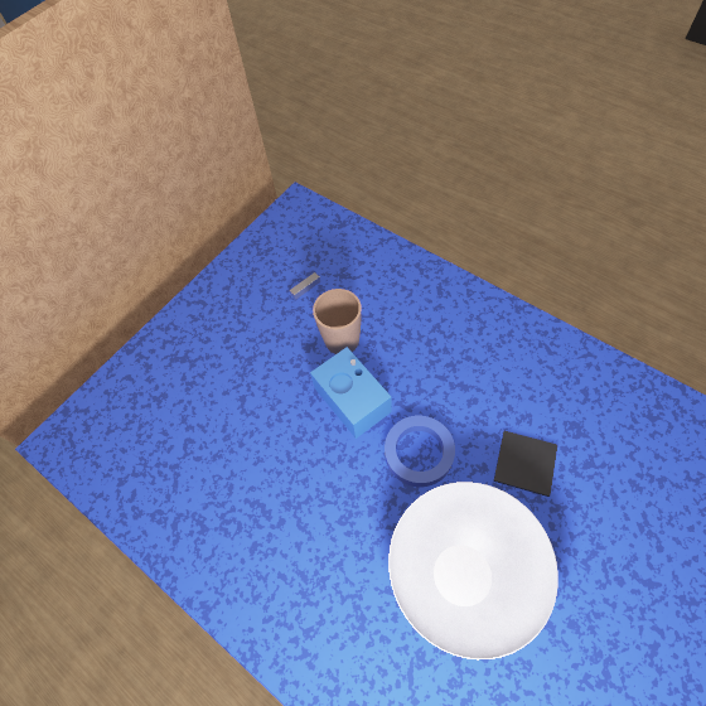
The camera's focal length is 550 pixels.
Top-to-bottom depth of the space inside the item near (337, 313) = 3.9 inches
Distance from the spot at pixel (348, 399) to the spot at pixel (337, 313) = 7.1 inches
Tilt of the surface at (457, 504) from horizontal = 59°
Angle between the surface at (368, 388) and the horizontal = 0°
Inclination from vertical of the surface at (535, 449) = 90°
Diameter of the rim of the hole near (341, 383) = 1.5 inches
